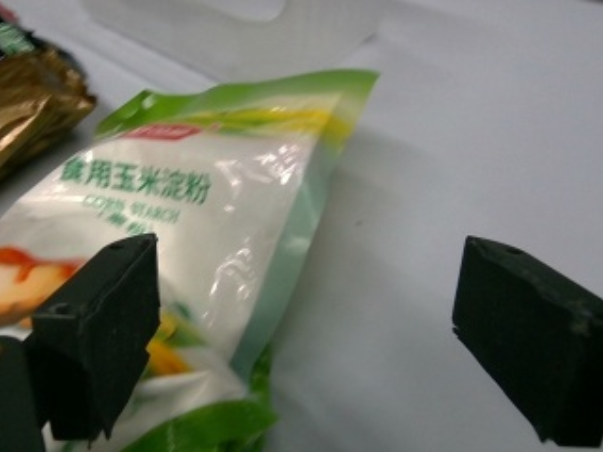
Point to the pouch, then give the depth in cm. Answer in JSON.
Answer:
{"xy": [191, 215], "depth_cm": 14.3}

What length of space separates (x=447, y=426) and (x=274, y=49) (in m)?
0.19

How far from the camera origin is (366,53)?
11.12 inches

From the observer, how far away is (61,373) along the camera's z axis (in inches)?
2.39

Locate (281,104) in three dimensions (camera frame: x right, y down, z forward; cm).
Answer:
(-0.8, -5.0, 16.8)

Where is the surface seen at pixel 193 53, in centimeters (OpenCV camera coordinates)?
(-6.9, -11.0, 25.6)

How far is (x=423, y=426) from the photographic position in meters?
0.14

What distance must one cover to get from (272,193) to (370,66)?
0.17 metres

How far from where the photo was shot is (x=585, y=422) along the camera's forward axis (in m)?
0.07

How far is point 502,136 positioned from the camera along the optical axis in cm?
22.8

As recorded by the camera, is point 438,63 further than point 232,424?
Yes

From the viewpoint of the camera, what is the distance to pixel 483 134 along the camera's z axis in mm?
229

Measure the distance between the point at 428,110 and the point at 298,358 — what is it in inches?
6.53

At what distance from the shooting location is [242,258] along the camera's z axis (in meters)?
0.13

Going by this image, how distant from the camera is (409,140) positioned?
0.740 feet

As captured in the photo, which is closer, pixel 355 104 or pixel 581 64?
pixel 355 104

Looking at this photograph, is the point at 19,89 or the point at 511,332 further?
the point at 19,89

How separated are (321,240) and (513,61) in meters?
0.19
